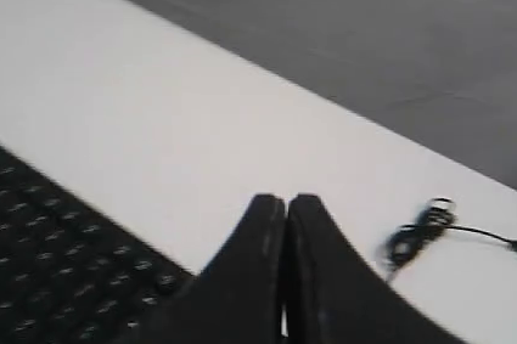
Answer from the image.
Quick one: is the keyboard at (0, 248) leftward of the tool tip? Yes
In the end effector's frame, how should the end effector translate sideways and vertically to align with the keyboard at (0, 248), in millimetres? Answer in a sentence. The alignment correction needed for the keyboard at (0, 248) in the gripper frame is 170 millimetres left and 141 millimetres down.
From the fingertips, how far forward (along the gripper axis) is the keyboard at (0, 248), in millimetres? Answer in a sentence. In the gripper's forward direction, the gap from the tips to the keyboard at (0, 248) measures 218 millimetres.
